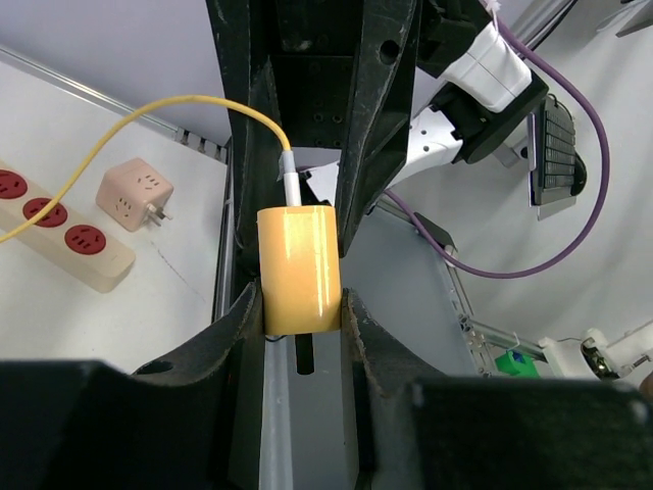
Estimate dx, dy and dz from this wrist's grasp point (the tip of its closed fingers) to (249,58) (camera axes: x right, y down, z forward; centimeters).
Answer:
(-2.4, -9.2, 0.6)

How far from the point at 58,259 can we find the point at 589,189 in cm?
119.1

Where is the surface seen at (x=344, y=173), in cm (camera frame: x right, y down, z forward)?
(0.7, -2.8, 15.3)

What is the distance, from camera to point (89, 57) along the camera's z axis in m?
0.594

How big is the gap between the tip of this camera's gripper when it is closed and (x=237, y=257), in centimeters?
40.0

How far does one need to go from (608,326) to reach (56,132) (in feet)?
6.253

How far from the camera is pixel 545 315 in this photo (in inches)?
59.07

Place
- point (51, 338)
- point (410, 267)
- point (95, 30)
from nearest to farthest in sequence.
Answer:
point (51, 338), point (95, 30), point (410, 267)

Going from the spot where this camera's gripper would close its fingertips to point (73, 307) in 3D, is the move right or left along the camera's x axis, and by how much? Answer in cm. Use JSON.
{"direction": "left", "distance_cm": 23.7}

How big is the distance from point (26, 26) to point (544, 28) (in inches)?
29.98

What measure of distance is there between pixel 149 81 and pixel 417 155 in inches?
17.67

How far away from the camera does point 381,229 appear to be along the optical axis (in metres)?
0.854

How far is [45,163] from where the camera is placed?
0.459 m

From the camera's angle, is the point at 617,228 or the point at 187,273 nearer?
the point at 187,273

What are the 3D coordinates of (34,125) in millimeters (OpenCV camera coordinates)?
(-355, -150, 482)

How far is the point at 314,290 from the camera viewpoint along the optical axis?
0.131 metres

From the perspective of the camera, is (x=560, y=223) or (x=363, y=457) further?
(x=560, y=223)

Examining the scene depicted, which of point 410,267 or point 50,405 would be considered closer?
point 50,405

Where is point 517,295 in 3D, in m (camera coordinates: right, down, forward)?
(0.672, 0.167, 1.385)

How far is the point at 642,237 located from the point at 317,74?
4.679 feet

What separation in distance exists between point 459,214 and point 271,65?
3.170ft

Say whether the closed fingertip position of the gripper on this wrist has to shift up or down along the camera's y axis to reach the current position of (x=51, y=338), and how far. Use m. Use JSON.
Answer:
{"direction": "down", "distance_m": 0.064}

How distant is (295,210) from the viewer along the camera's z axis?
0.430 feet

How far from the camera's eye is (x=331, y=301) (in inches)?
5.22

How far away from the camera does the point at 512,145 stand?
76.1cm

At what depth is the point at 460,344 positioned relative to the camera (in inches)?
30.14

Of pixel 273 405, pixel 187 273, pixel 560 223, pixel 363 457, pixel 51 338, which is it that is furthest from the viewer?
pixel 560 223
